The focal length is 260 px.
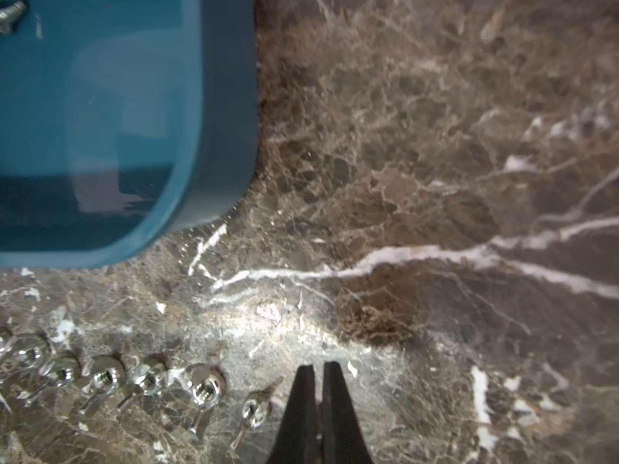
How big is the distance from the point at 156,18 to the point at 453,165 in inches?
6.82

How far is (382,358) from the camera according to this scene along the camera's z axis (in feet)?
0.44

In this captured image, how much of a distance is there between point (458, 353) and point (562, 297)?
49 mm

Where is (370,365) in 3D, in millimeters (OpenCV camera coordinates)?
(32, 65, 135)

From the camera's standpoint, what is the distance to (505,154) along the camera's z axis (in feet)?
0.37

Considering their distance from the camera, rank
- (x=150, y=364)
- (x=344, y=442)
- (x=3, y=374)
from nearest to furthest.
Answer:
(x=344, y=442) < (x=150, y=364) < (x=3, y=374)

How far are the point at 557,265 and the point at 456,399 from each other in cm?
7.4

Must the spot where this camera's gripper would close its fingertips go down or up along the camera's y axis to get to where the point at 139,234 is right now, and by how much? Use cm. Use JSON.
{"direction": "up", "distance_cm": 5.0}

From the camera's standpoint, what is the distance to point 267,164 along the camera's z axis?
0.14 meters

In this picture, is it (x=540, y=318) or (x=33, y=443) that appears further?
(x=33, y=443)

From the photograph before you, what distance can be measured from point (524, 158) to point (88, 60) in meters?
0.24

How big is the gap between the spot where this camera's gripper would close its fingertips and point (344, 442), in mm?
33

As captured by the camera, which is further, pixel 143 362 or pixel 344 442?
pixel 143 362

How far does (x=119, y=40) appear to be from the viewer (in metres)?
0.15

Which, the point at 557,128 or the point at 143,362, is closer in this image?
the point at 557,128

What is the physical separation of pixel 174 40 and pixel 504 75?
0.17 metres

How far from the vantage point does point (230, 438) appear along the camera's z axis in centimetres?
16.0

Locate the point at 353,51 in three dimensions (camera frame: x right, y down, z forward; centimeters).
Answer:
(2.1, -8.1, 12.5)

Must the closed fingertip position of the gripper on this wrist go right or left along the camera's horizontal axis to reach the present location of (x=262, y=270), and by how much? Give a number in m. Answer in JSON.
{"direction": "left", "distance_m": 0.027}

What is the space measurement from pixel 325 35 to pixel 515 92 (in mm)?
89

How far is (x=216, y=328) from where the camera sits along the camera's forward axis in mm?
155

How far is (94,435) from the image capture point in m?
0.19

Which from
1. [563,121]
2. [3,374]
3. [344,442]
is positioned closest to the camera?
[344,442]

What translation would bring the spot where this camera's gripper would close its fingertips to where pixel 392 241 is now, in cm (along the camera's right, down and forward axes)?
(3.9, -4.7, 3.3)

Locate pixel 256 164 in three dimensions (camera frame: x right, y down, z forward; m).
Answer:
(-0.029, -0.034, 0.141)

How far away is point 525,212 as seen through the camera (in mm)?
114

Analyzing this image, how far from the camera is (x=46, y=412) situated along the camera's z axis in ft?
0.64
